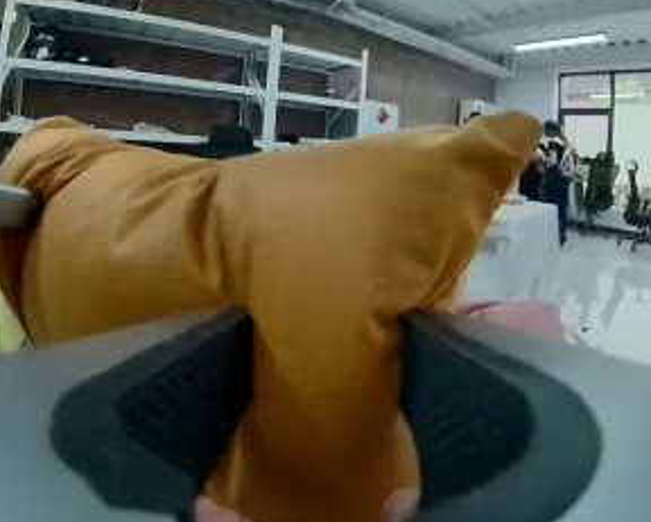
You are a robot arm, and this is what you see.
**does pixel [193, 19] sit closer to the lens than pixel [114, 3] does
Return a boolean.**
False

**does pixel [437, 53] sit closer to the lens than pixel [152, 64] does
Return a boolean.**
False

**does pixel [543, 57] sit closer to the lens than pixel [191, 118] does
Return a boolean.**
False

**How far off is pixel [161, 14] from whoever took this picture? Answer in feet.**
7.3

